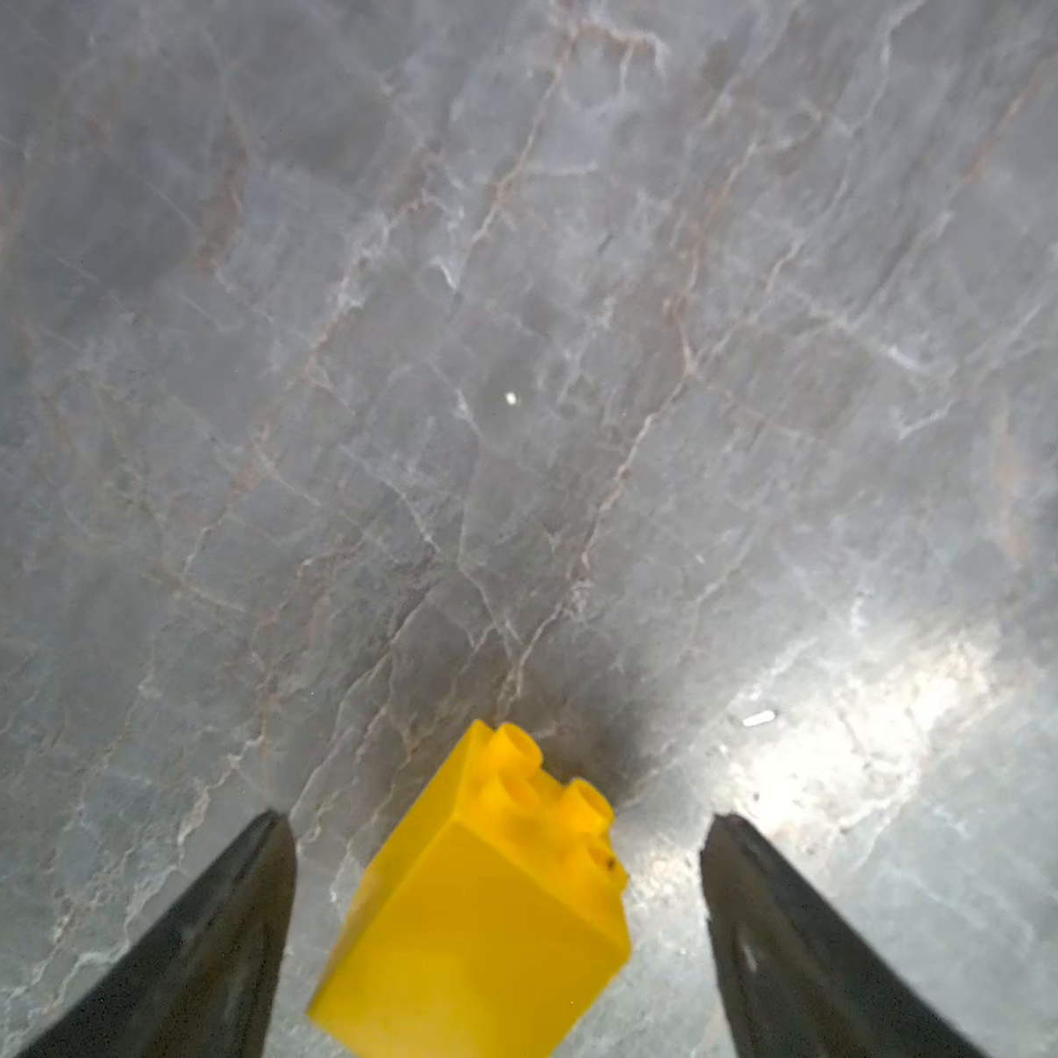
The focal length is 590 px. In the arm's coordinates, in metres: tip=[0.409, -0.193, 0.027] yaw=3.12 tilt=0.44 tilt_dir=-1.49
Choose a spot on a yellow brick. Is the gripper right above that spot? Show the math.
Yellow brick: pixel (485, 926)
Going straight down, the gripper lands at: (501, 866)
Error right in the image ≈ -0.001 m
Error up in the image ≈ -0.001 m
Image right, in the arm's axes = (cos(yaw), sin(yaw)) = (cos(3.12), sin(3.12)) = (-1.000, 0.022)
Image up, in the arm's axes = (-sin(yaw), cos(yaw)) = (-0.022, -1.000)
Move = error right × image right + error up × image up = -0.001 × (-1.000, 0.022) + (-0.001) × (-0.022, -1.000) = (0.001, 0.001) m
Target = tip + move = (0.409, -0.193) + (0.001, 0.001) = (0.410, -0.192) m
Distance to move = √(0.001² + 0.001²) = 0.001 m
Lined up (within 0.02 m)? 0.001 < 0.02, so yes
